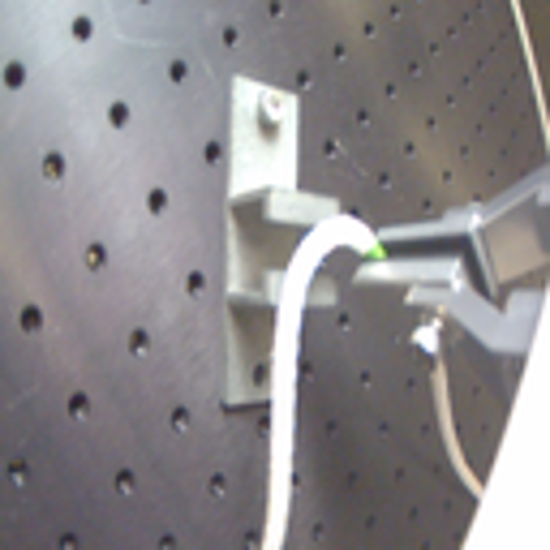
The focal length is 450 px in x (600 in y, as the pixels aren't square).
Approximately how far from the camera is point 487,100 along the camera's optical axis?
272 mm

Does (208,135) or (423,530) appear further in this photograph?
(423,530)

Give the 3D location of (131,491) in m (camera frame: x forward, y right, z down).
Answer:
(0.137, -0.049, 0.053)

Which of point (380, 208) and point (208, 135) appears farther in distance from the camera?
point (380, 208)

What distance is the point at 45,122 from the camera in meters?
0.120

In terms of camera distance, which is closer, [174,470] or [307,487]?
[174,470]

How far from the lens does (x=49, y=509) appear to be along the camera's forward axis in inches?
4.74

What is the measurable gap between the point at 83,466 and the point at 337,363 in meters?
0.107

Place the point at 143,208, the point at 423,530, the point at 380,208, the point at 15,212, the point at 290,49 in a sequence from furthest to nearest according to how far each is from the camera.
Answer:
the point at 423,530 → the point at 380,208 → the point at 290,49 → the point at 143,208 → the point at 15,212

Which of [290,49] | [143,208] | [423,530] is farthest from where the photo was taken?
[423,530]

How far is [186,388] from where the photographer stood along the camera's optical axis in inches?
5.87

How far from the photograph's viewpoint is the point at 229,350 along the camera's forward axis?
156 mm

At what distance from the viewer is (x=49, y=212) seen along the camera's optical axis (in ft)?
0.400

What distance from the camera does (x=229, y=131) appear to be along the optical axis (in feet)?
0.516

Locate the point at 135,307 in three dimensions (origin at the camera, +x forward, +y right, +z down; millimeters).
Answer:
(138, -46, 7)

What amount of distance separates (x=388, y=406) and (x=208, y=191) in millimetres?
118

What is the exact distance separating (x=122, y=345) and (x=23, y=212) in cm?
4.4

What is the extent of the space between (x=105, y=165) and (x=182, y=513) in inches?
3.62

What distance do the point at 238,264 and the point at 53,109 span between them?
74mm

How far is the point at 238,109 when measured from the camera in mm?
157

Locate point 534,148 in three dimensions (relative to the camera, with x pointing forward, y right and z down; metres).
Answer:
(0.323, 0.208, -0.080)

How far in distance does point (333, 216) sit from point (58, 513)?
115mm

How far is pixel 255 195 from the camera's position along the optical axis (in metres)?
0.141
